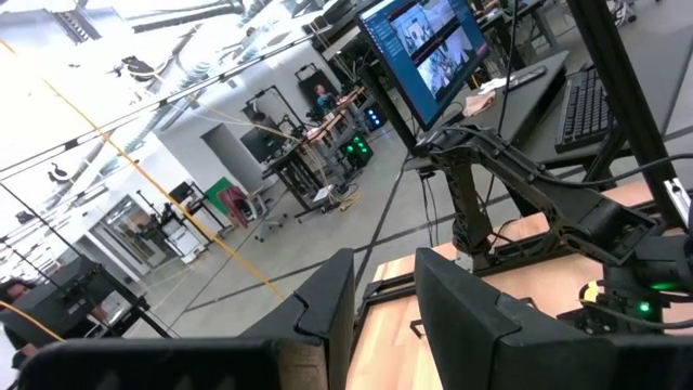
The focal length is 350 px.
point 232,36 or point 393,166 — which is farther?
point 232,36

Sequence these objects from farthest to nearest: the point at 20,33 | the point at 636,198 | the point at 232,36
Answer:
the point at 232,36 > the point at 20,33 > the point at 636,198

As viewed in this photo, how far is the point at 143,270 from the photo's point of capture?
551.1 cm

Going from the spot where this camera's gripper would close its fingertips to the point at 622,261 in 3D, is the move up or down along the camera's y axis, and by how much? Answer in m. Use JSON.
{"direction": "down", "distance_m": 0.056}

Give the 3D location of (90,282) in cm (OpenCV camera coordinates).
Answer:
(-180.8, 58.5, 241.9)

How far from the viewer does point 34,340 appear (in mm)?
2223

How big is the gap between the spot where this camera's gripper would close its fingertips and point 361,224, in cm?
372.9

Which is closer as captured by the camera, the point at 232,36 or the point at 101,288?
the point at 101,288

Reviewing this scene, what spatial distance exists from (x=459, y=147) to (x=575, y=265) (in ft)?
1.232

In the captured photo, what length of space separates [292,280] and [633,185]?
3.360m

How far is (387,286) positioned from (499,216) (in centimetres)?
166.2

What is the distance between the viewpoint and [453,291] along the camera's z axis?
0.075 meters

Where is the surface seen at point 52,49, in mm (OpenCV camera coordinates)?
(-3089, -1552, 3607)

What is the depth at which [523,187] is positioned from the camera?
50.2 cm

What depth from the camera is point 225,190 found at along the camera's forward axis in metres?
5.621

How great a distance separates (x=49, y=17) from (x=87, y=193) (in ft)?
8.059

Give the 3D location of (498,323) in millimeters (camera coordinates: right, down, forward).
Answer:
(26, 22, 61)

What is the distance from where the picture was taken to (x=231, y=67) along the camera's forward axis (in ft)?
17.981

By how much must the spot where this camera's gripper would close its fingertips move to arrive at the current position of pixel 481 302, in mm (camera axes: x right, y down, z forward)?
(16, 2, -41)

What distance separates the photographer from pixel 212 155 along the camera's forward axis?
18.668 feet

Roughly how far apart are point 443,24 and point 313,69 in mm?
4891

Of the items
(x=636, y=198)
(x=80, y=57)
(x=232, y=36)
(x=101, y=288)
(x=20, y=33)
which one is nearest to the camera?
(x=636, y=198)

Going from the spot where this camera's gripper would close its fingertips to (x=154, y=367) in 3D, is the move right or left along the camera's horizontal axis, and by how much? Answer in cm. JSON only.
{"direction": "left", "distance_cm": 3.0}

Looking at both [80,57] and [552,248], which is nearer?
[552,248]

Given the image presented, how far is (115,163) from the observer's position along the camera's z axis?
17.255 feet

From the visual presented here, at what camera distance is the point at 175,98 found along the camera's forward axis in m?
5.174

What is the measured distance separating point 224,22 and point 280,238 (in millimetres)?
3427
